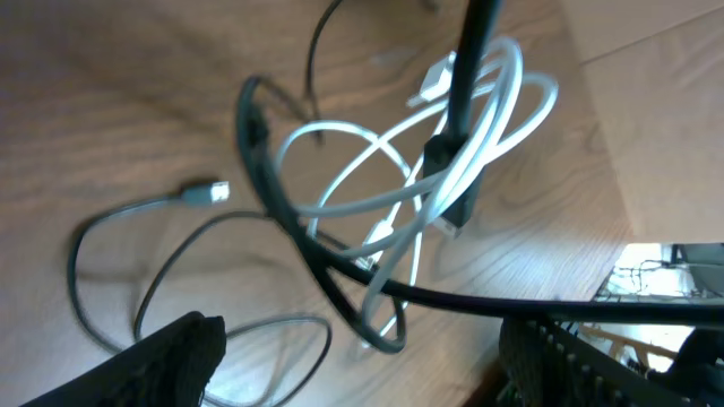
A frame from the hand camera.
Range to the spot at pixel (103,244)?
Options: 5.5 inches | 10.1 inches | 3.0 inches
10.1 inches
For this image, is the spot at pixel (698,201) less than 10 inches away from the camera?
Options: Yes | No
No
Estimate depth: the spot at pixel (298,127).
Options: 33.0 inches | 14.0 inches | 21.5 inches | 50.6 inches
14.0 inches
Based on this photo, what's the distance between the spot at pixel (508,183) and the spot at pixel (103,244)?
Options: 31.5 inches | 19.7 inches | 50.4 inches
19.7 inches
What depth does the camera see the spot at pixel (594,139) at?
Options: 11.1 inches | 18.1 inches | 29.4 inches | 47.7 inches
29.4 inches
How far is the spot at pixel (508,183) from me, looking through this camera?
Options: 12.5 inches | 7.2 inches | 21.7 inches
21.7 inches
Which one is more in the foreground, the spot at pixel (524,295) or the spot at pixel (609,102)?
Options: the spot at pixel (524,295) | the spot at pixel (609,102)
the spot at pixel (524,295)
